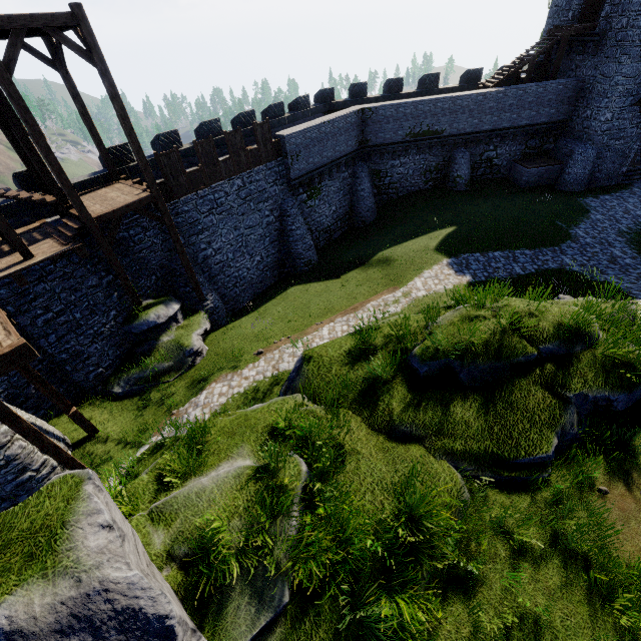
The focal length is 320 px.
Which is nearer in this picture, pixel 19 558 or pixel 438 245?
pixel 19 558

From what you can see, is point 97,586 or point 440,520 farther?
point 440,520

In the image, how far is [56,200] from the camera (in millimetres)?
13203

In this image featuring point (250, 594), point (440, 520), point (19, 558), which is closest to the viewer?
point (19, 558)

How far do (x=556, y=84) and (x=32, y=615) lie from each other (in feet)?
115

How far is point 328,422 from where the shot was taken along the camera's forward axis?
6621 mm

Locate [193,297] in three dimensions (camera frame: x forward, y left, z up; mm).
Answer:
(17938, 7091, 1261)

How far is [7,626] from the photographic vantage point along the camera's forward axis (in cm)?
281

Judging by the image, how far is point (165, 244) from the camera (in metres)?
16.5

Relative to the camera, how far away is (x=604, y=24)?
70.8ft

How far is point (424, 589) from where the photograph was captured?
4828 mm

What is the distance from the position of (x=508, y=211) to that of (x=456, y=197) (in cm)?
445

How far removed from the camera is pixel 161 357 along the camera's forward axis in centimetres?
1539

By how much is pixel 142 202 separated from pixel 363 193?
1782 centimetres

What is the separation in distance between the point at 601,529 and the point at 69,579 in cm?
744

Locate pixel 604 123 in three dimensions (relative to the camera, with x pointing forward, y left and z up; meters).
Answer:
(22.88, -20.27, 14.05)

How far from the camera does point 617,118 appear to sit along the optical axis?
22688mm

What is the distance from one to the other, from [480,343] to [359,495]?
386cm

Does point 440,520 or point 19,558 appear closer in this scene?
point 19,558

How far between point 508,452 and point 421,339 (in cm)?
311

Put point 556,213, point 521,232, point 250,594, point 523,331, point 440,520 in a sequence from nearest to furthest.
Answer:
point 250,594 < point 440,520 < point 523,331 < point 521,232 < point 556,213

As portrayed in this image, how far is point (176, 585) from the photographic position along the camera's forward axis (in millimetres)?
4316

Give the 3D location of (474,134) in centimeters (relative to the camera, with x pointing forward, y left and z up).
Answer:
(2545, -1221, 1475)
